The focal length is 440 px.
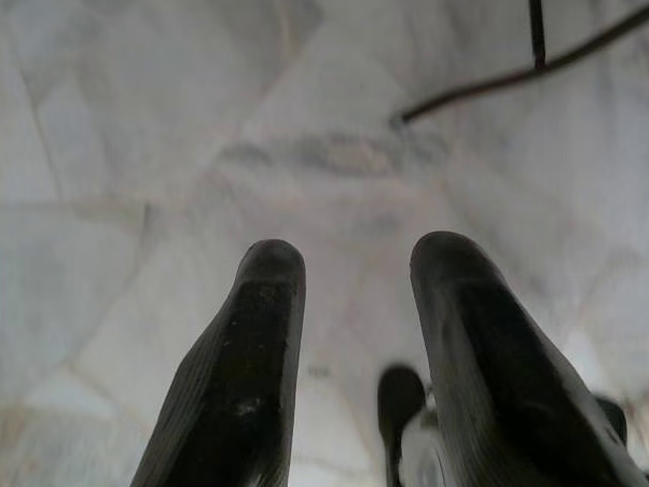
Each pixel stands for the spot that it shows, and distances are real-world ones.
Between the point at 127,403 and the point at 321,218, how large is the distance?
0.404 meters

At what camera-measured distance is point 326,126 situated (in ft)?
2.400

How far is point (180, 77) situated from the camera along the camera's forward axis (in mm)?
811

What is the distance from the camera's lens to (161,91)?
80.5cm

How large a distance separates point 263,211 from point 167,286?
18.9cm

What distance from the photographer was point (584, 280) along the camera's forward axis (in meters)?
0.668

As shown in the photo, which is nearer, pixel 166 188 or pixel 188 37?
pixel 166 188

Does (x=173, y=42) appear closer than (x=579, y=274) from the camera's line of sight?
No

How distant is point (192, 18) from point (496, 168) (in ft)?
2.121

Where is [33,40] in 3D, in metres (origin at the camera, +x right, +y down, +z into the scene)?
(-0.574, -0.402, 0.853)

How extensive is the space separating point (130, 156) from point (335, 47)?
416mm

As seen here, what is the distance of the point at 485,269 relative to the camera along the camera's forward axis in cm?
8.3

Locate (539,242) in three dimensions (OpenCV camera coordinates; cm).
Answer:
(34.1, -0.1, 68.1)

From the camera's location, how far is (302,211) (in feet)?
2.278

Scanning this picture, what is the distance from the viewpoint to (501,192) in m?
0.698

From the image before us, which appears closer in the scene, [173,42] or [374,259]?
[374,259]

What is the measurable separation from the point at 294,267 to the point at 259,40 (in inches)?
33.10

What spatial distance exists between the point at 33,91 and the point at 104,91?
0.141m

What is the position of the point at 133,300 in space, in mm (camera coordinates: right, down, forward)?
(-298, 87, 680)

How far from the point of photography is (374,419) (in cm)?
63.2

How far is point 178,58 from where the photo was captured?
82.7 centimetres
